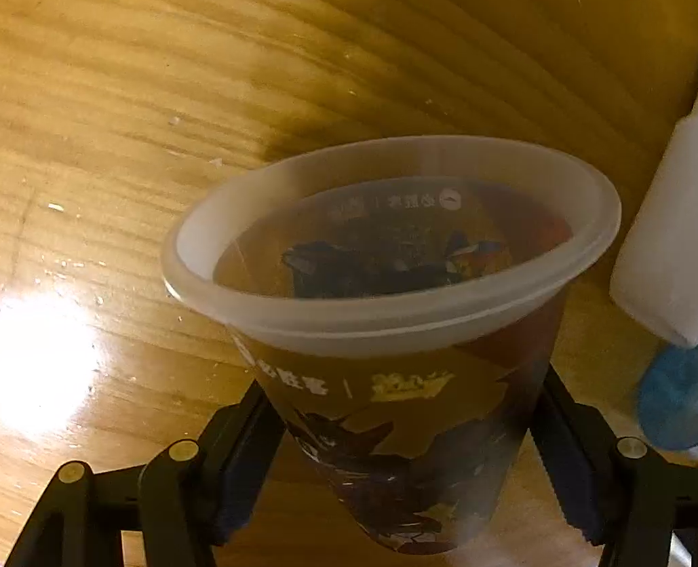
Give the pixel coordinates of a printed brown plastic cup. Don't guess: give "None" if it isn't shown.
x=403, y=348

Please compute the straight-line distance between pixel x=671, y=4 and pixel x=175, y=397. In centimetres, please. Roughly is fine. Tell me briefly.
29 centimeters

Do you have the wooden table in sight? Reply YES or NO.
YES.

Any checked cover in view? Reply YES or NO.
NO.

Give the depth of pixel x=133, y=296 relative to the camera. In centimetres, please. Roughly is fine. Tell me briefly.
It's about 12 centimeters away.

